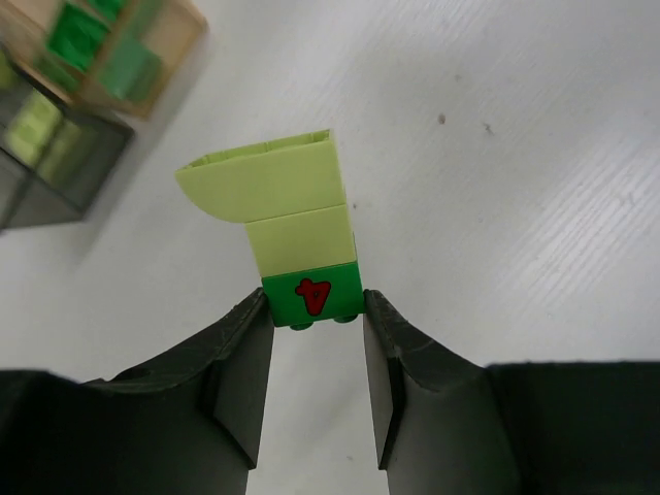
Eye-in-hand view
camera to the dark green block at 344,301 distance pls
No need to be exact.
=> roughly 13 cm
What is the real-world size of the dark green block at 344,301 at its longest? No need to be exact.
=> roughly 3 cm
